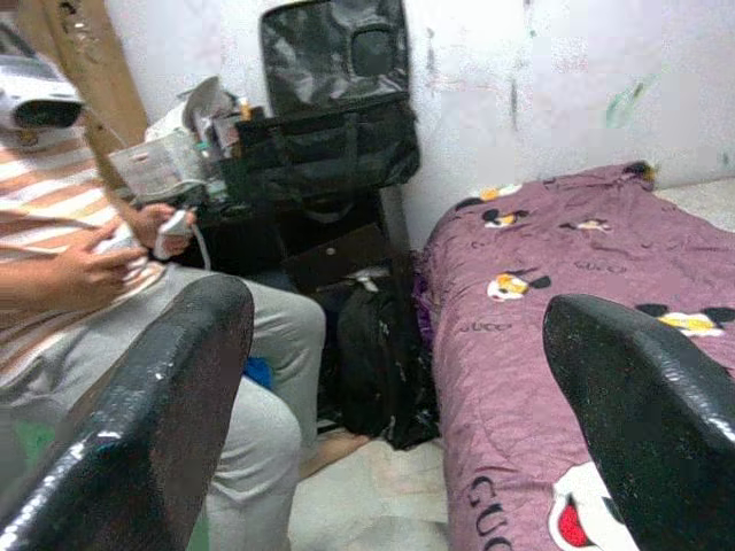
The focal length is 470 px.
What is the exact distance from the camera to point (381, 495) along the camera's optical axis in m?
1.020

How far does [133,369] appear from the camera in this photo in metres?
0.063

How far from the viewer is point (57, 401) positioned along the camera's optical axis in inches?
25.47

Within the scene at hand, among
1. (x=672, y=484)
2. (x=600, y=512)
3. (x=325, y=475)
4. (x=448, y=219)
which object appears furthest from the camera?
(x=448, y=219)

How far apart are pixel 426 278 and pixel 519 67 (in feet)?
2.144

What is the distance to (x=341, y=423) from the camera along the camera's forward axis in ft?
3.929

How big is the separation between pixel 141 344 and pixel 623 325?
7.5 cm

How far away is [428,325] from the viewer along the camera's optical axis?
130.0 cm

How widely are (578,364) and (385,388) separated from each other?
3.552 feet

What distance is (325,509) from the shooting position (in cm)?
102.0

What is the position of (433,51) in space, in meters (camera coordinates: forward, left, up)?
(1.336, -0.179, 0.639)

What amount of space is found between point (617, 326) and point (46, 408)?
0.778 metres

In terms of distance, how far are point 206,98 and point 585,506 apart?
132.1cm

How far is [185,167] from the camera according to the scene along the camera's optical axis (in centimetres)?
130.4

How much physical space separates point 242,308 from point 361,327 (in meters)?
1.020

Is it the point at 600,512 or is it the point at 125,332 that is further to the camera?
the point at 125,332

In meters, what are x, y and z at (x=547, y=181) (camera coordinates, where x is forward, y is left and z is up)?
(1.395, -0.525, 0.276)

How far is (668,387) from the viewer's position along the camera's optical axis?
0.063m

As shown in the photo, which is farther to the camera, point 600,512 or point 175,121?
point 175,121

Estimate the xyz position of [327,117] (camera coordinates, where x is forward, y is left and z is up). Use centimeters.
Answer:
(106.7, 9.8, 35.7)

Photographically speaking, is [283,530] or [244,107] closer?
[283,530]

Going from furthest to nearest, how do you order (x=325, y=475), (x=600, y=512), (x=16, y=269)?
(x=325, y=475) → (x=16, y=269) → (x=600, y=512)

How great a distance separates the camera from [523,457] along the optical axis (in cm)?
54.2
